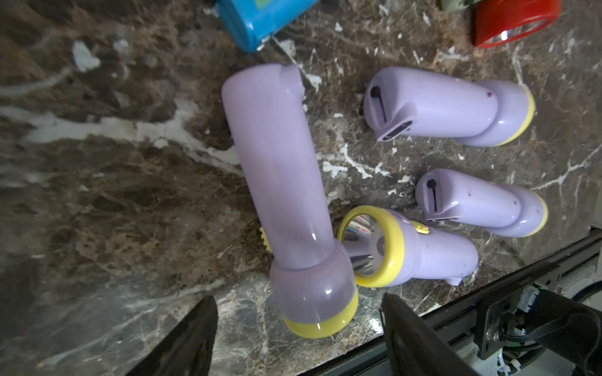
If the robot picked up the red flashlight at pixel x=506, y=20 and carried it to the marble at pixel x=130, y=223, would that object end up farther from the camera or closer to it than where it started? Format: JSON Answer: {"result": "closer"}
Horizontally in the image, which side of the red flashlight at pixel x=506, y=20 is the gripper on? Format: JSON Answer: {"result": "left"}
In this wrist photo, which way must the marble at pixel x=130, y=223 be shifted sideways to sit at the horizontal centre? Format: JSON Answer: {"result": "right"}
In the camera image, is the marble at pixel x=130, y=223 up or down from the red flashlight at pixel x=506, y=20? Format: JSON Answer: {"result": "down"}
